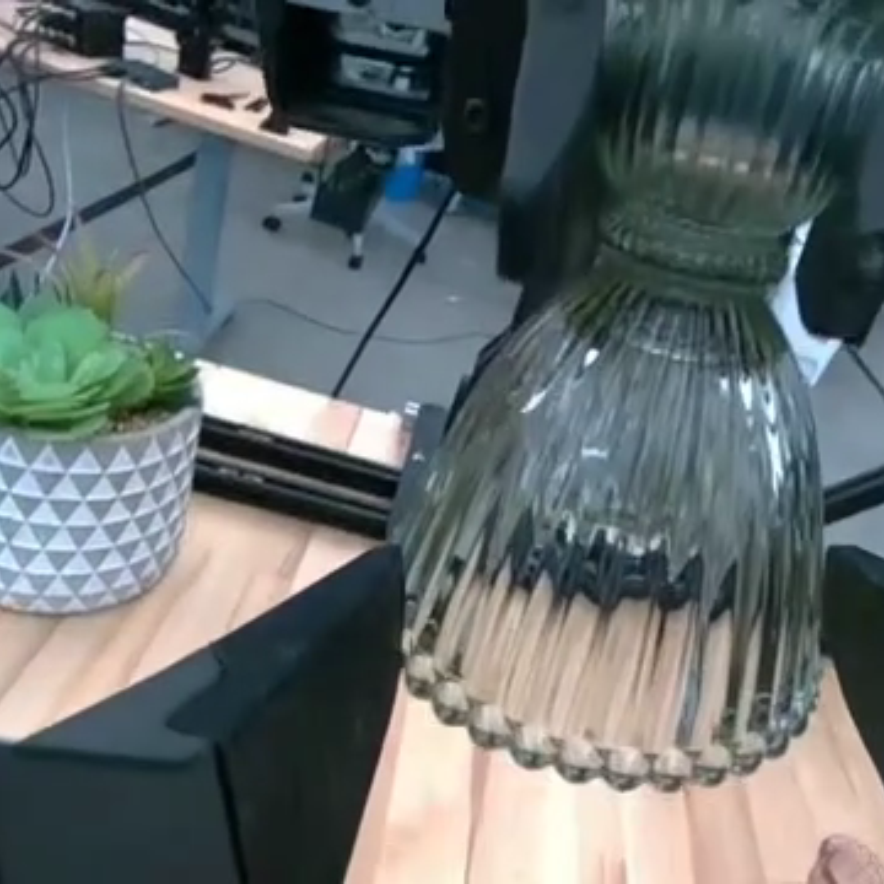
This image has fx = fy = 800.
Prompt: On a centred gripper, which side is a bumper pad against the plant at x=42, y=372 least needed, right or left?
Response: right

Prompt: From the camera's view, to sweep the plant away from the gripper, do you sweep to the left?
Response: yes

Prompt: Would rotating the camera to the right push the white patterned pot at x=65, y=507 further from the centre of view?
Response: yes

